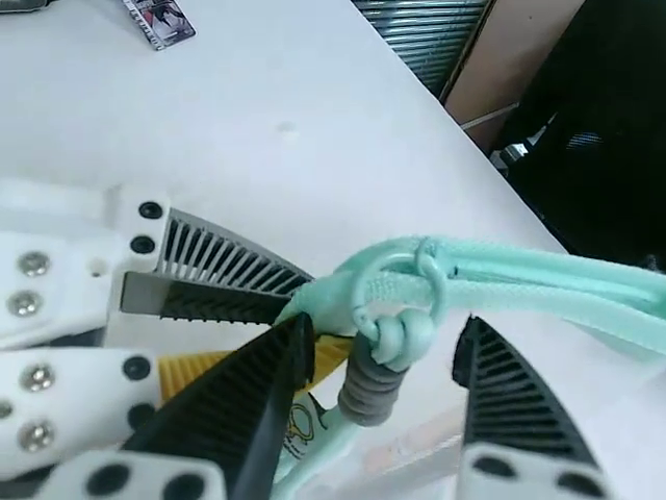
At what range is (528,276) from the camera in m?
0.14

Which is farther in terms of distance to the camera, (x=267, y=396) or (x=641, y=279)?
(x=641, y=279)

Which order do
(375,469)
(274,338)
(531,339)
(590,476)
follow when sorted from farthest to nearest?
1. (531,339)
2. (375,469)
3. (274,338)
4. (590,476)

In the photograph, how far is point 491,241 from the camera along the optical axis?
16.78 inches

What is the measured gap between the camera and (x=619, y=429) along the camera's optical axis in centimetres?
36.9

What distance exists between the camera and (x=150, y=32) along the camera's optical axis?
409 mm

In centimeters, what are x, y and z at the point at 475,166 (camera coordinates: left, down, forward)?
(-13.1, -8.4, 47.1)

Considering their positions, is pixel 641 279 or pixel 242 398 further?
pixel 641 279

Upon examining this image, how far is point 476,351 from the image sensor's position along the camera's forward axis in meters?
0.12

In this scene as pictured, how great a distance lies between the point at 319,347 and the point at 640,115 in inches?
18.97

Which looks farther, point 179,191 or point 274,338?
point 179,191

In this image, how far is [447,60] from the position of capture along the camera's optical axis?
102.8 centimetres

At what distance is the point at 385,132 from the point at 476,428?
39.0cm

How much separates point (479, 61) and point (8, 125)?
0.93 metres

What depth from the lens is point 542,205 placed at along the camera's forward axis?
0.63m

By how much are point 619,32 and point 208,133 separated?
1.337ft

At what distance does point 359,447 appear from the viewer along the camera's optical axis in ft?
0.96

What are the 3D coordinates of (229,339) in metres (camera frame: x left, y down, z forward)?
(0.073, 0.057, 0.300)

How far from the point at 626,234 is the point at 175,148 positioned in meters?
0.49

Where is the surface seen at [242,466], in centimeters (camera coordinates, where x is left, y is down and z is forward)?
(1.7, 3.6, 7.9)

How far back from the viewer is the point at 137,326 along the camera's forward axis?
0.28 m

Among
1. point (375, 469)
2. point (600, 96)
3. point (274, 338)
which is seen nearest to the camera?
point (274, 338)

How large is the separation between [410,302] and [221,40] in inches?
15.48
